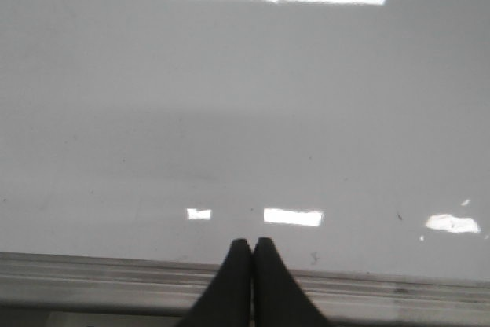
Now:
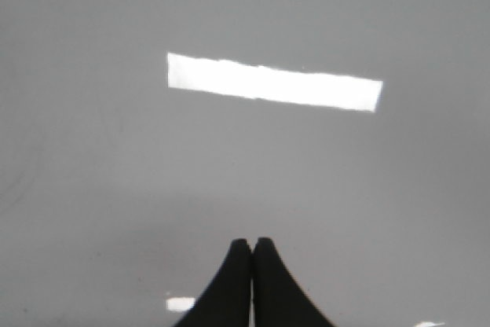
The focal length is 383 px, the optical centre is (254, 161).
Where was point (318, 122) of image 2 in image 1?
out of view
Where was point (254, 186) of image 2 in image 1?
[244, 50]
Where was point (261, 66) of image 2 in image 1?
out of view
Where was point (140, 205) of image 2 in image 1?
[113, 81]
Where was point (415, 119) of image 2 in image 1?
out of view
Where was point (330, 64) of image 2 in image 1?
out of view
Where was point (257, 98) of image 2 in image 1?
out of view
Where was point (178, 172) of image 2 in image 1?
[152, 40]
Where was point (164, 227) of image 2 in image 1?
[145, 104]
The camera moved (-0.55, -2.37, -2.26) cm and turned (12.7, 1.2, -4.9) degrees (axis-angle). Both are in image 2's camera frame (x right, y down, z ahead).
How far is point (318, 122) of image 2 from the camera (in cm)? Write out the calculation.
Same point in image 1: out of view, so can't triangulate
Estimated depth ~ 20.9 cm
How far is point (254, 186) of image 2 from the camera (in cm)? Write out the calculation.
Same point in image 1: (244, 50)
Lens distortion: small
With the camera's turn undone = (244, 50) rotated by (-12.7, -1.2, 4.9) degrees = (242, 137)
Disparity in y = 137 - 186 = -49 px
Pixels from centre = 137 - 161 = -24 px
Depth = (focal length * move down - pixels from centre * move ahead) / disparity = (383 * (-2.37) - (-24) * (-2.26)) / (-49) = (-907.71 - 54.24) / (-49) = -961.95 / (-49) = 19.6 cm
